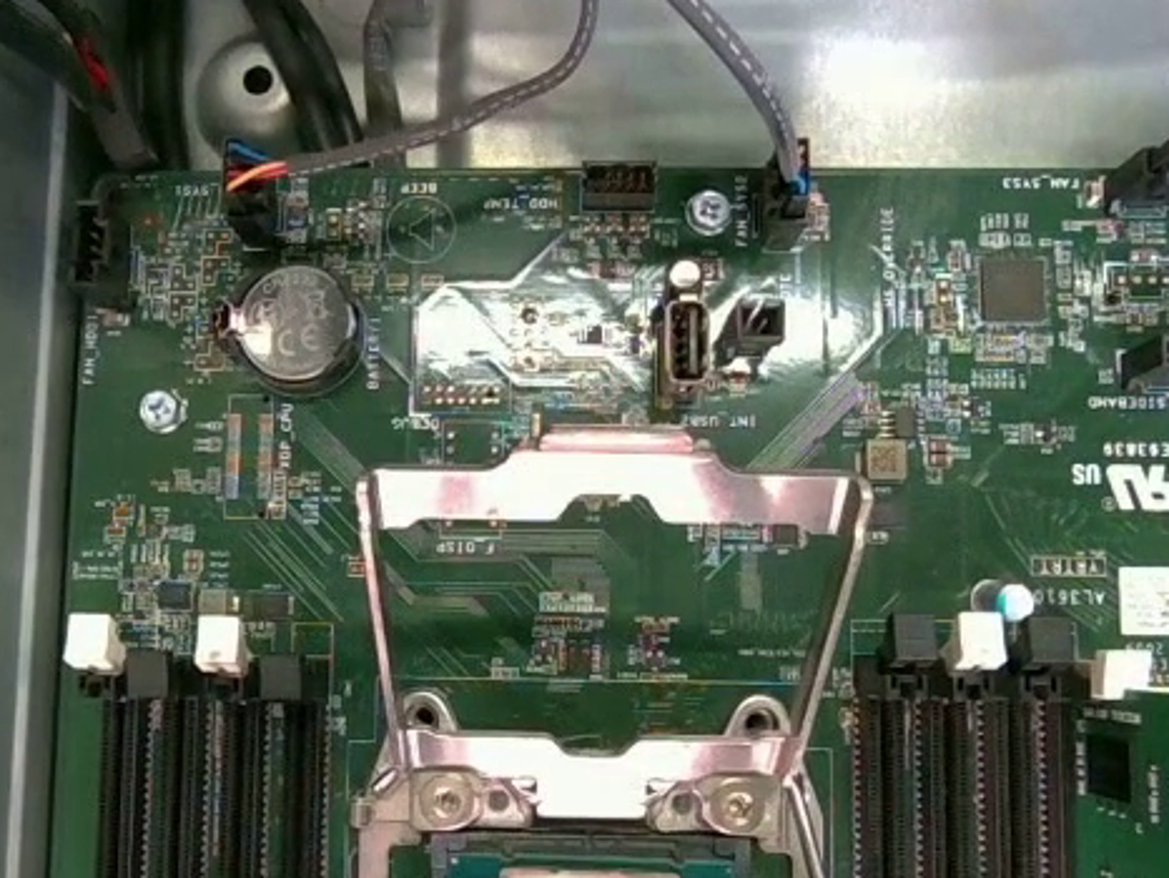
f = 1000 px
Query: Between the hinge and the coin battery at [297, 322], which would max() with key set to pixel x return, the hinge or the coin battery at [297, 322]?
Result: the hinge
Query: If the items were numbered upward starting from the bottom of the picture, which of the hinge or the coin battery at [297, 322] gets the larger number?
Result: the coin battery
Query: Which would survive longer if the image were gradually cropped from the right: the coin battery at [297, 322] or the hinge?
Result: the coin battery
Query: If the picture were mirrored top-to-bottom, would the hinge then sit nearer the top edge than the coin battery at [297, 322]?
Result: yes
